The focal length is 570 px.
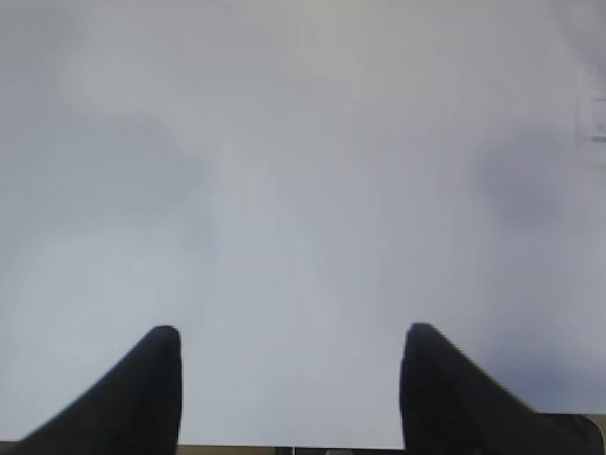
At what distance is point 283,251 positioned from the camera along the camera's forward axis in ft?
1.25

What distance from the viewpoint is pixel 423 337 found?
0.368 feet

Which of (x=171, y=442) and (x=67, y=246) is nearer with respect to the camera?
(x=171, y=442)

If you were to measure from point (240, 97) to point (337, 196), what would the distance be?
9.4cm

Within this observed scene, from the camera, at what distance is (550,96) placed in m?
0.40

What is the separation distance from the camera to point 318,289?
38.2 cm

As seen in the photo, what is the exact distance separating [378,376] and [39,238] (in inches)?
9.46

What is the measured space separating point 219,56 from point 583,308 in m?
0.30

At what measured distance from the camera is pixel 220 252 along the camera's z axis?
379mm

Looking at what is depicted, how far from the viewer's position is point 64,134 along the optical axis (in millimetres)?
378

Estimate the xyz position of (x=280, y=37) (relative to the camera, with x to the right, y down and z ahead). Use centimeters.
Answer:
(-1.6, -13.0, 39.1)

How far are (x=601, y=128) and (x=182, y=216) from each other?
290 millimetres

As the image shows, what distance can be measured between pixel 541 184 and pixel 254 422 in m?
0.25

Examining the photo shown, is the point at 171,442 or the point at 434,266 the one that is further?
the point at 434,266

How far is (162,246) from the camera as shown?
1.238 ft

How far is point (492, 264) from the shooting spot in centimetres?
39.0

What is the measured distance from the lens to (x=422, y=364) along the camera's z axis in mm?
105

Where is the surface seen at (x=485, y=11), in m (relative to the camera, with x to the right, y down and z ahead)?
(0.125, -0.149, 0.400)

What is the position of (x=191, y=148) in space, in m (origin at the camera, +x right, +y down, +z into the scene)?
(-0.075, -0.053, 0.382)

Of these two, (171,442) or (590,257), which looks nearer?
(171,442)

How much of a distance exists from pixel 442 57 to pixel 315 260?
16.4 cm
